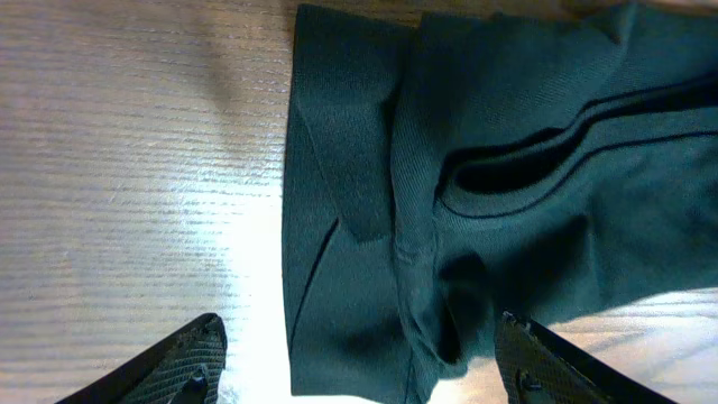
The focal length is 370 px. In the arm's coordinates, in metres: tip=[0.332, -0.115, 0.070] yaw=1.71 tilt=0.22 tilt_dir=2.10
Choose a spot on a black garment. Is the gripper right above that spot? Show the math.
Black garment: pixel (502, 173)
Spot straight below the gripper: (327, 218)
Error right in the picture ≈ 0.076 m
Error up in the picture ≈ 0.021 m
Picture right, in the arm's axes = (cos(yaw), sin(yaw)) = (cos(1.71), sin(1.71)) = (-0.139, 0.990)
Picture up, in the arm's axes = (-sin(yaw), cos(yaw)) = (-0.990, -0.139)
Move = error right × picture right + error up × picture up = 0.076 × (-0.139, 0.990) + 0.021 × (-0.990, -0.139) = (-0.031, 0.072) m
Goal = tip + move = (0.332, -0.115) + (-0.031, 0.072) = (0.301, -0.043) m
Length of the move = √((-0.031)² + 0.072²) = 0.078 m
Lined up (within 0.02 m)? 0.078 ≥ 0.02, so no
